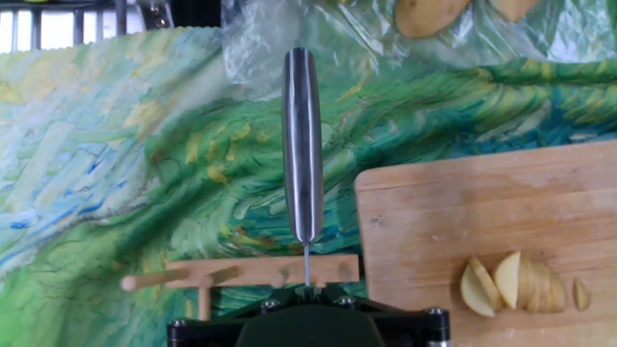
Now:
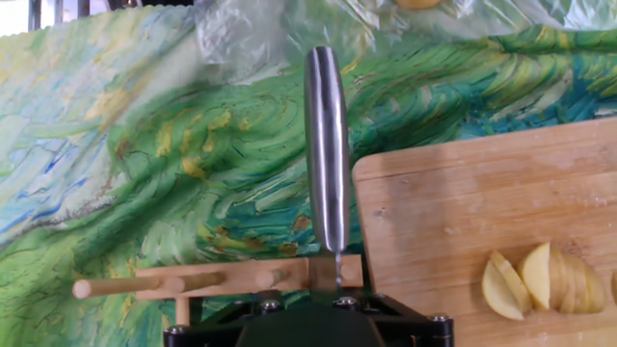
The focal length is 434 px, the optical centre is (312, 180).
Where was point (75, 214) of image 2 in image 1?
[116, 212]
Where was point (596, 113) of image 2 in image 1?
[571, 137]
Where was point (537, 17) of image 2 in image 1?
[522, 50]
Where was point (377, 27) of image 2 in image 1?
[381, 53]
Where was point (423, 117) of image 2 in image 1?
[417, 137]
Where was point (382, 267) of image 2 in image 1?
[375, 266]
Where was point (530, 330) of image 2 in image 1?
[499, 325]
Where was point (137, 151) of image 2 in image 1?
[169, 158]
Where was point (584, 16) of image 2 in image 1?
[566, 50]
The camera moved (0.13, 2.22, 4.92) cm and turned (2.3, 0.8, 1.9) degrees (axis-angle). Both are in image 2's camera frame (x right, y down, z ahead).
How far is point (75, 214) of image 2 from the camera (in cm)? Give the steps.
Same point in image 1: (116, 212)
Lens distortion: small
Without the rotation = (116, 212) rotated by (-2.3, -0.8, -1.9) degrees = (109, 237)
Shift in x = 109 − 75 = 34 px
Pixels from centre = 109 − 312 = -203 px
Depth = (focal length × move right − pixels from centre × move ahead) ÷ shift = (434 × 0.13 − (-203) × 4.92) ÷ 34 = (56.42 − (-998.76)) ÷ 34 = 1055.18 ÷ 34 = 31.0 cm
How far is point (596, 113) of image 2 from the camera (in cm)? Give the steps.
Same point in image 1: (571, 137)
Lens distortion: small
Without the rotation = (571, 137) rotated by (-2.3, -0.8, -1.9) degrees = (561, 146)
Shift in x = 561 − 596 = -35 px
Pixels from centre = 561 − 312 = 249 px
Depth = (focal length × move right − pixels from centre × move ahead) ÷ shift = (434 × 0.13 − 249 × 4.92) ÷ (-35) = (56.42 − 1225.08) ÷ (-35) = -1168.66 ÷ (-35) = 33.4 cm
